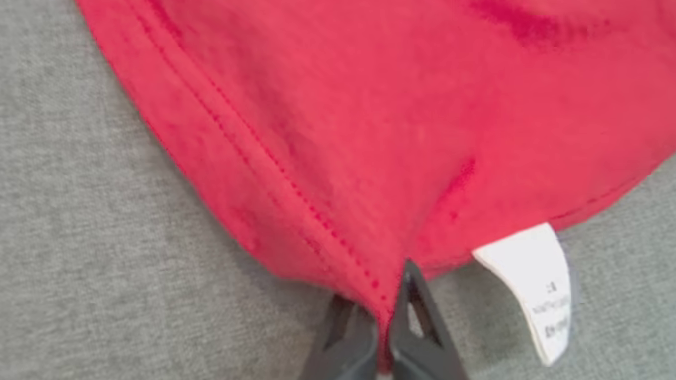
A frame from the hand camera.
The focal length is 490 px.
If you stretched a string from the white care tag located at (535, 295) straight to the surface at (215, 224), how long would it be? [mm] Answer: 77 mm.
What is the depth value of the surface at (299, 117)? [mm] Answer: 119 mm.
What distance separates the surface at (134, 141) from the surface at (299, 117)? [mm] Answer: 40 mm.
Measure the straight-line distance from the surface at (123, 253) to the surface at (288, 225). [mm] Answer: 38 mm.
